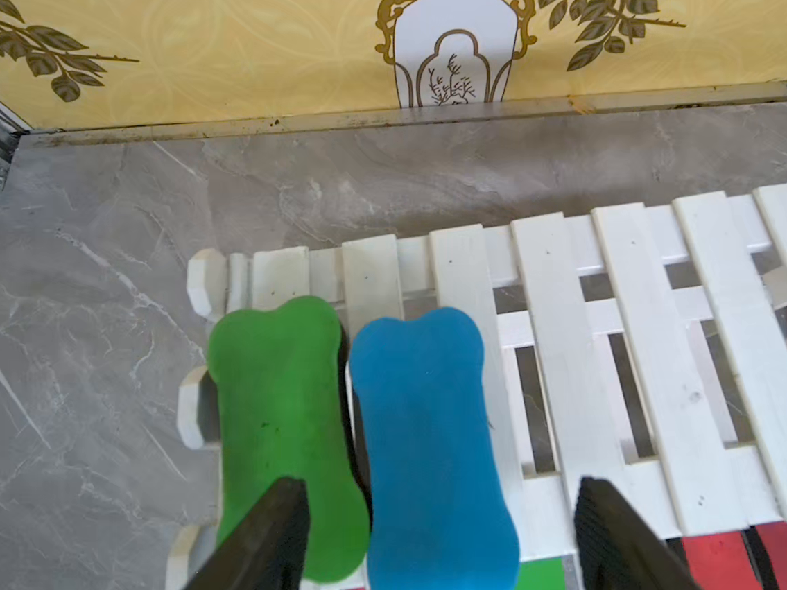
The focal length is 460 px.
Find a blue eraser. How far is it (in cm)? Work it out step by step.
Location: (442, 556)
Edge pixels: (370, 474), (492, 453)
Size in the image = √((492 - 370)² + (474 - 453)²) = 124 px
Actual size ≈ 3.3 cm
Distance = focal length · actual size / size in the image = 460 · 3.3 / 124 = 12.2 cm
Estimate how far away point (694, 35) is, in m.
0.488
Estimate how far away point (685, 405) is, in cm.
14.8
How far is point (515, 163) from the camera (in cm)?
50.5
